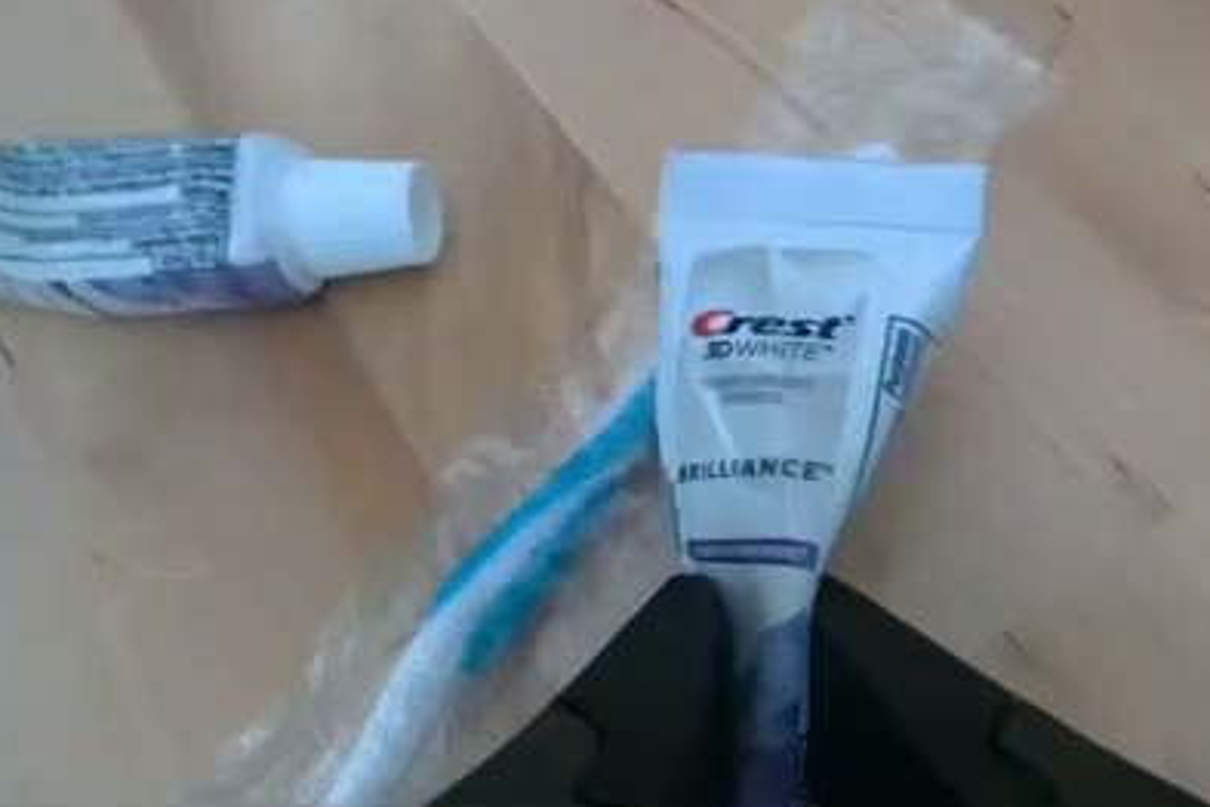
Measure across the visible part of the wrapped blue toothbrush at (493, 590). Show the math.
Actual size ≈ 1.0 cm
Opposite edges: (459, 563), (524, 615)
Size in the image = sqrt((524 - 459)^2 + (615 - 563)^2) = 83 px
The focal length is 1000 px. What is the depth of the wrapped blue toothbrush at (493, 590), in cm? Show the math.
Distance = focal length * actual size / size in the image = 1000 * 1.0 / 83 = 12.0 cm
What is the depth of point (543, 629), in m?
0.13
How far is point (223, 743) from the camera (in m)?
0.13
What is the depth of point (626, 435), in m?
0.13
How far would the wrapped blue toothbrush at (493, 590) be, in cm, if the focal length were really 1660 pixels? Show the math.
Distance = focal length * actual size / size in the image = 1660 * 1.0 / 83 = 20.0 cm
